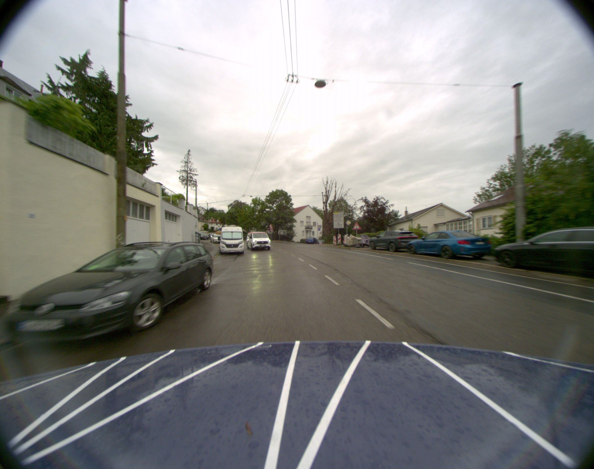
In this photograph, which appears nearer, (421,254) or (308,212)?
(421,254)

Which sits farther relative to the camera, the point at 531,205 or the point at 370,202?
the point at 370,202

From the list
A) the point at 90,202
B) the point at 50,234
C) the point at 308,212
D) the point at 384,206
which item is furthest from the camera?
the point at 308,212

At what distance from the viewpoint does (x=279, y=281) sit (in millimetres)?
7663

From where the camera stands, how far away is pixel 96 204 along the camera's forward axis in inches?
286

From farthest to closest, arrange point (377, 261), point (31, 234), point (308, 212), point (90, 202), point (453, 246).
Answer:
1. point (308, 212)
2. point (377, 261)
3. point (453, 246)
4. point (90, 202)
5. point (31, 234)

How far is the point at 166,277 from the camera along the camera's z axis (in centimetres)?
424

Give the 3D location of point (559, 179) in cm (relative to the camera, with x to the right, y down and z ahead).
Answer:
(1168, -255, 933)

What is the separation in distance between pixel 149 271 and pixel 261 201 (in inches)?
2229

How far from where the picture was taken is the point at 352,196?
38233 millimetres

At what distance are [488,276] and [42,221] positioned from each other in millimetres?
13764

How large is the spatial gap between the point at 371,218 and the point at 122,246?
43943 mm

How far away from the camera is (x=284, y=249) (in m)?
22.3

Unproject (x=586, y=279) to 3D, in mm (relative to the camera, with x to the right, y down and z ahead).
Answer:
(7694, 1153, 5572)

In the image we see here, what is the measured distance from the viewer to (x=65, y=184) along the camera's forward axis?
20.3ft

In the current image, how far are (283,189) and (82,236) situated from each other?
149 feet

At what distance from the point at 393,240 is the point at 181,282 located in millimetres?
14077

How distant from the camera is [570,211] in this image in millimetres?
7768

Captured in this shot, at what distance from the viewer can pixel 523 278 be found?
682 centimetres

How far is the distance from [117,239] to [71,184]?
2193 mm

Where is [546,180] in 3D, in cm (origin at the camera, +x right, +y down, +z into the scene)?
(1135, -258, 955)

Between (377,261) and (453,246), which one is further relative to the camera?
(377,261)

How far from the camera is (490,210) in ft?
76.5
